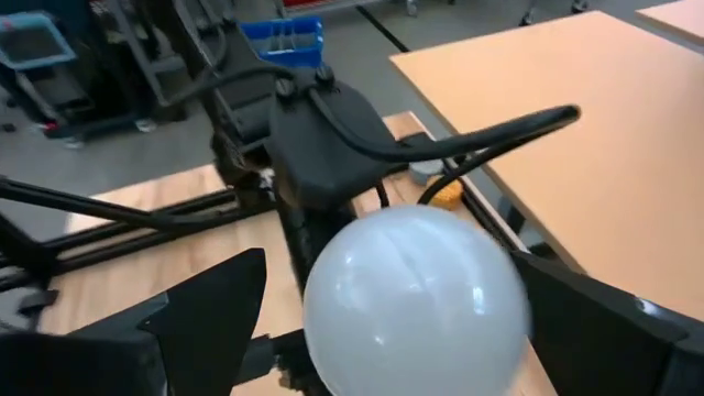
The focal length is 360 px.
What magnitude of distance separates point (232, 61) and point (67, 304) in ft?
1.744

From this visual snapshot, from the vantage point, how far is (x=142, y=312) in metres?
0.065

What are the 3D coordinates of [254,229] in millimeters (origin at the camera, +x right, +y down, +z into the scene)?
(-181, 54, 651)

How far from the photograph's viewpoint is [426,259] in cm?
9.2

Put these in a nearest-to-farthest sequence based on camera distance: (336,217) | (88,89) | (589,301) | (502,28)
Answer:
(589,301), (336,217), (88,89), (502,28)

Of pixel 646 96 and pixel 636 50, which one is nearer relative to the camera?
pixel 646 96

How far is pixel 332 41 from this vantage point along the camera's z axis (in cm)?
308.7

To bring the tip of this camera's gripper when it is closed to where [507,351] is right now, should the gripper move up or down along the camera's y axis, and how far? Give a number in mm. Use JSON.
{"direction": "down", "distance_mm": 19}

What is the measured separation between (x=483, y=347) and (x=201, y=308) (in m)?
0.064

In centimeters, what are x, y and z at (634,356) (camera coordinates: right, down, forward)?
(5.0, 2.8, 6.4)

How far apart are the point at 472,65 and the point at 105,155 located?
2.227 m

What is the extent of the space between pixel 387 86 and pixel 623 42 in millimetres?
1644

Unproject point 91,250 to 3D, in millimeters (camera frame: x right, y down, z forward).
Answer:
(-466, 89, 628)

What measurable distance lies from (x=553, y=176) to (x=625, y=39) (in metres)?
0.667

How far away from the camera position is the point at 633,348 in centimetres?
6.4

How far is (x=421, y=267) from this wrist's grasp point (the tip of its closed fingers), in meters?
0.020

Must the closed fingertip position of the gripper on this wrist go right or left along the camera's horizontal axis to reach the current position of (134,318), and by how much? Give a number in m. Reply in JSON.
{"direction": "left", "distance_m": 0.049}

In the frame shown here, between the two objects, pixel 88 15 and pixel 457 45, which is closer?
pixel 457 45

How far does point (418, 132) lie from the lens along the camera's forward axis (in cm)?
77.1

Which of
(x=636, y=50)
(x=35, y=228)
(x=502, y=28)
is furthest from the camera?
(x=502, y=28)

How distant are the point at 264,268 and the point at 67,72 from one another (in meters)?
2.625

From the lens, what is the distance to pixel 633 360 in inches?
2.51

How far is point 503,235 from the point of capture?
1.928ft

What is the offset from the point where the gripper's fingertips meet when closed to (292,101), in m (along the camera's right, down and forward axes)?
(-0.046, -0.074, 0.093)

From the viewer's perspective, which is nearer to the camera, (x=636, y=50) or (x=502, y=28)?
(x=636, y=50)

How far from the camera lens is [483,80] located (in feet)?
2.952

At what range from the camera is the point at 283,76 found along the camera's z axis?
213mm
